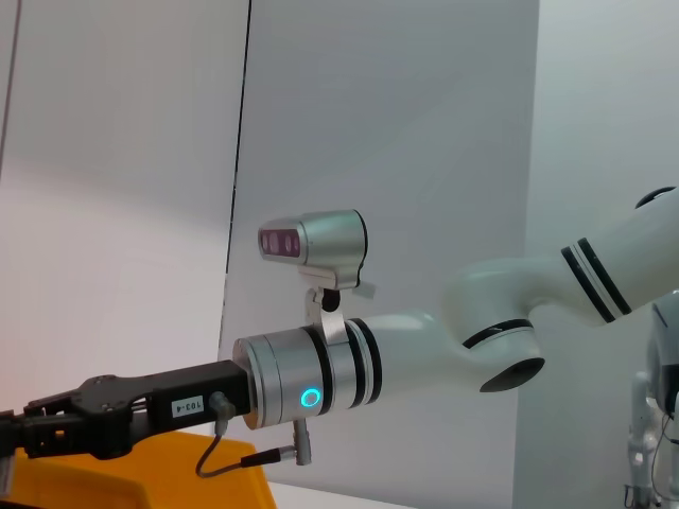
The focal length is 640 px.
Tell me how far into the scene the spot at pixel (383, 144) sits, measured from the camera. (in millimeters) 859
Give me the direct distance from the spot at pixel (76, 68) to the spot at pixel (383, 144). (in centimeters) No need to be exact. 40
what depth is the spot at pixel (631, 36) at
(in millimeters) 2326
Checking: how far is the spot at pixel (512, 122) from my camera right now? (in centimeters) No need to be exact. 82
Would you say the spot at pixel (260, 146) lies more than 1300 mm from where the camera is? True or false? false
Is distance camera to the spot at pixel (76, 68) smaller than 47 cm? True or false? false
